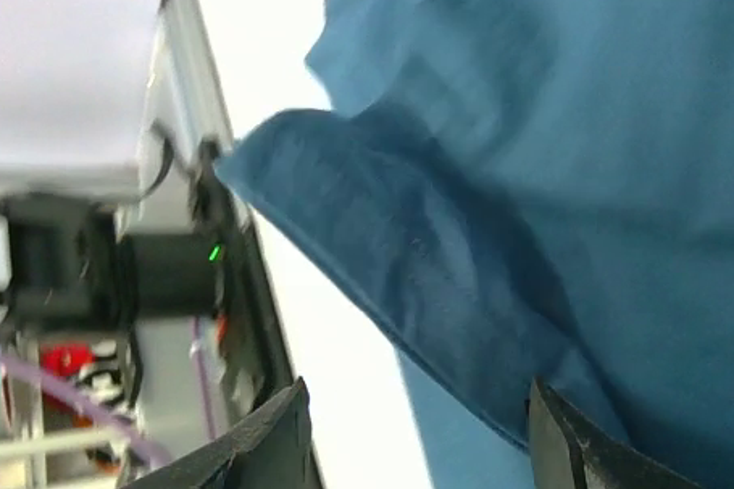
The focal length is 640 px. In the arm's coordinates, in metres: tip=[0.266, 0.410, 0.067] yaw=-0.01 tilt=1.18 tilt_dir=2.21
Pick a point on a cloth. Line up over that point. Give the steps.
Cloth: at (636, 167)
Spot straight below the gripper: (487, 389)
Gap right in the image ≈ 0.031 m
Gap up in the image ≈ 0.052 m
Image right, in the arm's axes = (cos(yaw), sin(yaw)) = (cos(-0.01), sin(-0.01)) = (1.000, -0.010)
Image up, in the arm's axes = (-sin(yaw), cos(yaw)) = (0.010, 1.000)
Move = gap right × image right + gap up × image up = 0.031 × (1.000, -0.010) + 0.052 × (0.010, 1.000) = (0.032, 0.052) m
Target = tip + move = (0.266, 0.410) + (0.032, 0.052) = (0.298, 0.462) m
Length of the move = √(0.032² + 0.052²) = 0.061 m
Lined up to begin with (within 0.02 m)? 0.061 ≥ 0.02, so no
